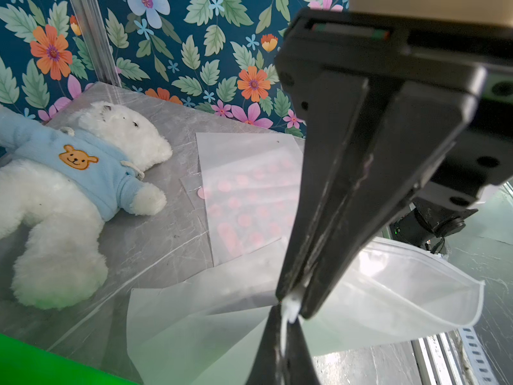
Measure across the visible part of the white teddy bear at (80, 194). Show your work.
Real span ≈ 23.9 cm
Edge pixels: (80, 114), (80, 300)
Span in the image = 300 - 114 = 186 px
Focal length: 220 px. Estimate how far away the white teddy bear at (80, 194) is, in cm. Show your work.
Distance = focal length · real span / span in the image = 220 · 23.9 / 186 = 28.3 cm
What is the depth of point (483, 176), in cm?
8.7
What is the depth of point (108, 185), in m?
0.300
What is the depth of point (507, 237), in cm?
58.6
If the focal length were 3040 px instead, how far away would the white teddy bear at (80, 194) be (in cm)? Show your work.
Distance = focal length · real span / span in the image = 3040 · 23.9 / 186 = 390.6 cm
